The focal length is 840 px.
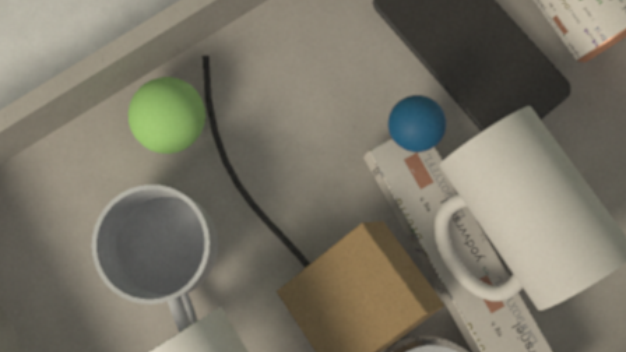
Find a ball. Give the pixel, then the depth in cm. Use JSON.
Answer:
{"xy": [417, 123], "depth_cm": 56.9}

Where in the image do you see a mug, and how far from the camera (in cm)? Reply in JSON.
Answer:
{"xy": [155, 247], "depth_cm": 63.0}

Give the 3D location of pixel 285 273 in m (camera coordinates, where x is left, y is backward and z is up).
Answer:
(0.021, -0.635, -0.072)

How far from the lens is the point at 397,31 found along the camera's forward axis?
648 millimetres

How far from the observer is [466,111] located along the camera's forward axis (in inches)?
25.37

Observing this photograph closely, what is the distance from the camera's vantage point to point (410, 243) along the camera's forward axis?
2.101ft

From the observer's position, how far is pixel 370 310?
0.57 metres

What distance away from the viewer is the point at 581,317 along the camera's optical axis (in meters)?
0.64

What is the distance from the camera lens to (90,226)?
2.079 ft

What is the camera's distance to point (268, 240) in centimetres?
63.7

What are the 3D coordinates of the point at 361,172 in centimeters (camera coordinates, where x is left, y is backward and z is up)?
(-3.6, -64.4, 0.3)

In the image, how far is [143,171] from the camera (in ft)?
2.10

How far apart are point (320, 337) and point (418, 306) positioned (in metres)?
0.07
